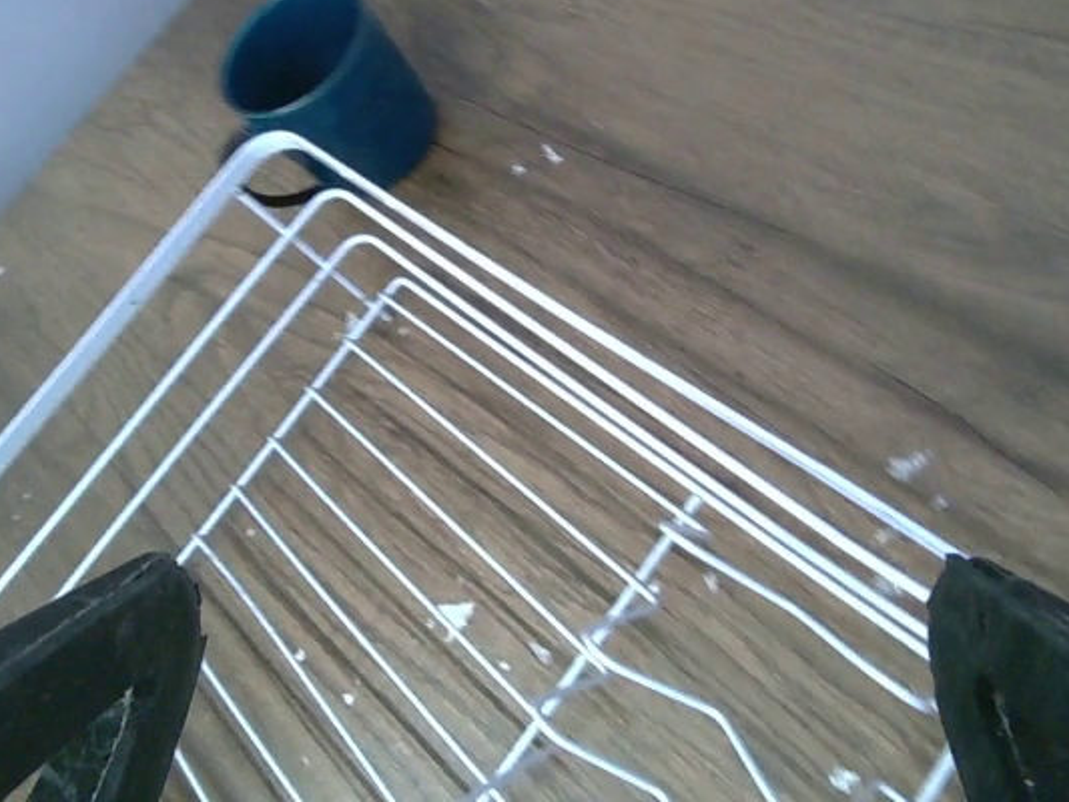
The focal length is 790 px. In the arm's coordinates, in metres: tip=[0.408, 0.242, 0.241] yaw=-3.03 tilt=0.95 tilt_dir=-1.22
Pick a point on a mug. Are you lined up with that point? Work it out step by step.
Mug: pixel (325, 85)
Where the gripper would land, going straight down: (761, 679)
Offset right in the picture: about -0.168 m
Offset up in the picture: about 0.259 m
Picture right, in the arm's axes = (cos(yaw), sin(yaw)) = (cos(-3.03), sin(-3.03)) = (-0.994, -0.111)
Picture up, in the arm's axes = (-sin(yaw), cos(yaw)) = (0.111, -0.994)
Move = offset right * picture right + offset up * picture up = -0.168 * (-0.994, -0.111) + 0.259 * (0.111, -0.994) = (0.196, -0.239) m
Goal = tip + move = (0.408, 0.242) + (0.196, -0.239) = (0.604, 0.003) m
Length of the move = sqrt(0.196^2 + (-0.239)^2) = 0.309 m
Lined up (within 0.02 m)? 0.309 >= 0.02, so no
